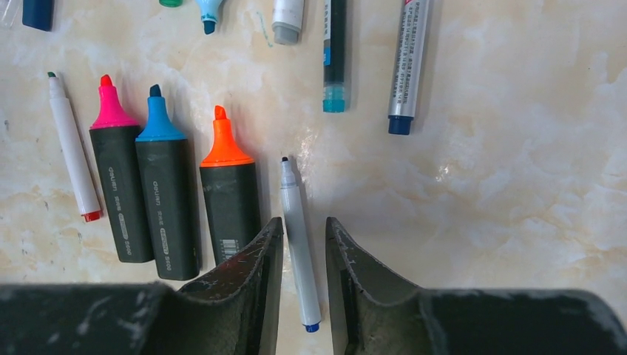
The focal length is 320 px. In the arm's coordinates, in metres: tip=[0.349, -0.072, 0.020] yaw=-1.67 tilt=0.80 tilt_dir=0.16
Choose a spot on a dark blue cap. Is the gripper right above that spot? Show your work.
Dark blue cap: at (399, 127)
Going straight down, the gripper lands at: (307, 221)
Error right in the image ≈ 0.042 m
Error up in the image ≈ 0.043 m
Image right, in the arm's axes = (cos(yaw), sin(yaw)) = (cos(-1.67), sin(-1.67)) = (-0.099, -0.995)
Image up, in the arm's axes = (-sin(yaw), cos(yaw)) = (0.995, -0.099)
Move = error right × image right + error up × image up = 0.042 × (-0.099, -0.995) + 0.043 × (0.995, -0.099) = (0.039, -0.046) m
Goal = tip + move = (0.349, -0.072) + (0.039, -0.046) = (0.388, -0.118) m
Distance to move = √(0.039² + (-0.046)²) = 0.060 m
Lined up (within 0.02 m)? 0.060 ≥ 0.02, so no
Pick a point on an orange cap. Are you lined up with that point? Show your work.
Orange cap: at (227, 155)
Going straight down, the gripper lands at: (307, 221)
Error right in the image ≈ -0.035 m
Error up in the image ≈ 0.031 m
Image right, in the arm's axes = (cos(yaw), sin(yaw)) = (cos(-1.67), sin(-1.67)) = (-0.099, -0.995)
Image up, in the arm's axes = (-sin(yaw), cos(yaw)) = (0.995, -0.099)
Move = error right × image right + error up × image up = -0.035 × (-0.099, -0.995) + 0.031 × (0.995, -0.099) = (0.034, 0.032) m
Goal = tip + move = (0.349, -0.072) + (0.034, 0.032) = (0.383, -0.040) m
Distance to move = √(0.034² + 0.032²) = 0.047 m
Lined up (within 0.02 m)? 0.047 ≥ 0.02, so no
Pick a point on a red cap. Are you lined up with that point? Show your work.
Red cap: at (92, 216)
Going straight down, the gripper lands at: (307, 221)
Error right in the image ≈ -0.128 m
Error up in the image ≈ -0.006 m
Image right, in the arm's axes = (cos(yaw), sin(yaw)) = (cos(-1.67), sin(-1.67)) = (-0.099, -0.995)
Image up, in the arm's axes = (-sin(yaw), cos(yaw)) = (0.995, -0.099)
Move = error right × image right + error up × image up = -0.128 × (-0.099, -0.995) + (-0.006) × (0.995, -0.099) = (0.007, 0.128) m
Goal = tip + move = (0.349, -0.072) + (0.007, 0.128) = (0.356, 0.056) m
Distance to move = √(0.007² + 0.128²) = 0.128 m
Lined up (within 0.02 m)? 0.128 ≥ 0.02, so no
